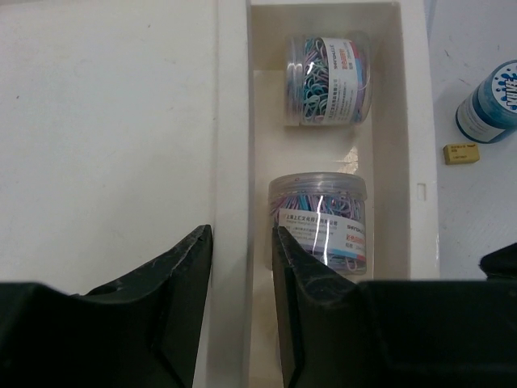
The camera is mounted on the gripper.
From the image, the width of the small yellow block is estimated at 2.4 cm.
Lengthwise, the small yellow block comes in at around 3.8 cm.
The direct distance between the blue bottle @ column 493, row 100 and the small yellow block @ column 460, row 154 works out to 6.7 cm.
